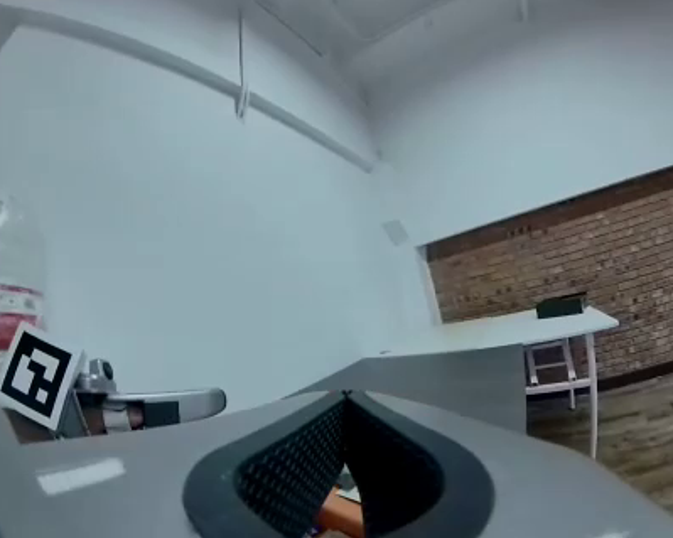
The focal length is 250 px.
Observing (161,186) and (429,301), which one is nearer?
(161,186)

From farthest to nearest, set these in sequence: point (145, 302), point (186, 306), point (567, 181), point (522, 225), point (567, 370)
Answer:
point (522, 225), point (567, 181), point (567, 370), point (186, 306), point (145, 302)

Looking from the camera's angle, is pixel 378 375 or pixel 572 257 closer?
pixel 378 375

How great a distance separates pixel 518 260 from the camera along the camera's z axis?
1578mm

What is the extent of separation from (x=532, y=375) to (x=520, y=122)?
5.482 ft

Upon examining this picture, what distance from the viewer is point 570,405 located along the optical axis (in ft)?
3.826

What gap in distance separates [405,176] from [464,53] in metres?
1.208

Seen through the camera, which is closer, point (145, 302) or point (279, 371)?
point (145, 302)

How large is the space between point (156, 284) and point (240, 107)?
875 millimetres

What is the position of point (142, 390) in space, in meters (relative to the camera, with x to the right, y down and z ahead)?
(-0.519, 0.318, 0.550)

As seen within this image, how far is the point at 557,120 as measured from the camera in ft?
4.103

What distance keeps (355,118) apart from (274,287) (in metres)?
1.672

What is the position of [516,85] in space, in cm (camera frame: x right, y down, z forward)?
(131.3, -137.6, 139.0)

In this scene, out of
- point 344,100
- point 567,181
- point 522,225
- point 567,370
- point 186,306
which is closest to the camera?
point 186,306

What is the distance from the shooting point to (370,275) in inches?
62.11

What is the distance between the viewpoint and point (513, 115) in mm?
1436

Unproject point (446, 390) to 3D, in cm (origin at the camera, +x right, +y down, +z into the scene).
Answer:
(30.9, 34.5, 64.2)

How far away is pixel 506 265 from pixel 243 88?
1.962m

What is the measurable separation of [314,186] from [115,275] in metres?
1.048

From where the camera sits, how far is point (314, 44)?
1.647 meters

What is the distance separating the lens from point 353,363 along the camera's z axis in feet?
4.060

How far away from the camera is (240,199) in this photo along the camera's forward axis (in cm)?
96.9

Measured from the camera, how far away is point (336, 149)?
5.399ft
